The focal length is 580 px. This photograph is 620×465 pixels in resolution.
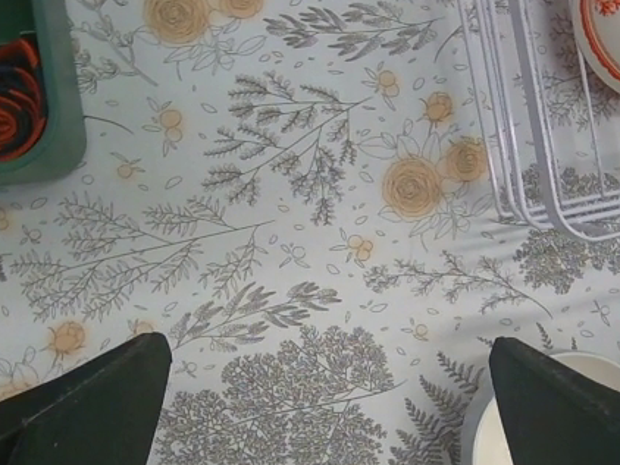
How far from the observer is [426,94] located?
38.1 centimetres

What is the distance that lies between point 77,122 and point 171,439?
7.66 inches

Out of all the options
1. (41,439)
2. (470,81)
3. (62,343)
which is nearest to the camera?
(41,439)

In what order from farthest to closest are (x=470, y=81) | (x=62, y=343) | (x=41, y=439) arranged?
(x=470, y=81) > (x=62, y=343) > (x=41, y=439)

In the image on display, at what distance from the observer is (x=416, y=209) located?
37.6 centimetres

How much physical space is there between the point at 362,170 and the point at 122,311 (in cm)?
17.3

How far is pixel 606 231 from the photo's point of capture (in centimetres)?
38.9

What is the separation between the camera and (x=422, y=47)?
1.255ft

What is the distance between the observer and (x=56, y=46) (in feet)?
0.970

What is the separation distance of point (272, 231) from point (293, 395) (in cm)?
10.5

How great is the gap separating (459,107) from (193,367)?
0.240 meters

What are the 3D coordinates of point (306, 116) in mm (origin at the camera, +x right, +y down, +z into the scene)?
(-2, -73, 372)

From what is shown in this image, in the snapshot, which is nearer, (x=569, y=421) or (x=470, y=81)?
(x=569, y=421)

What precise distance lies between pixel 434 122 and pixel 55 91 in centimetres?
22.5

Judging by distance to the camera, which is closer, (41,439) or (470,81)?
(41,439)

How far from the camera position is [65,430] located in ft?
0.304

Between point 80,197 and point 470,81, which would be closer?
point 80,197

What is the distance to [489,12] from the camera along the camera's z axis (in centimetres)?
38.6

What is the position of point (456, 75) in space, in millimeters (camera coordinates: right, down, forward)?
(97, -103, 384)

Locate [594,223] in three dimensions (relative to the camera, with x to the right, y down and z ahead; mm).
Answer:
(196, -6, 389)

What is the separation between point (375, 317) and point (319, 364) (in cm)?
4.7

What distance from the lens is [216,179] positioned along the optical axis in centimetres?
36.4

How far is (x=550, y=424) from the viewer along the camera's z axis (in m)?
0.106
